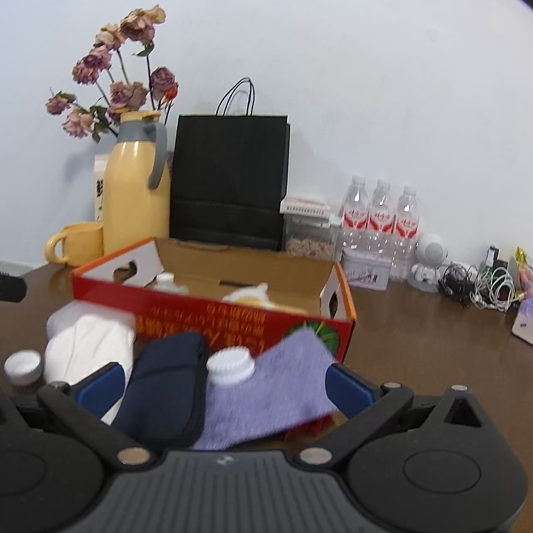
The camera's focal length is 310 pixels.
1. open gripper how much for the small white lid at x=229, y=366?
Roughly 3.9 centimetres.
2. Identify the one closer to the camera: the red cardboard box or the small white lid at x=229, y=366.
The small white lid is closer to the camera.
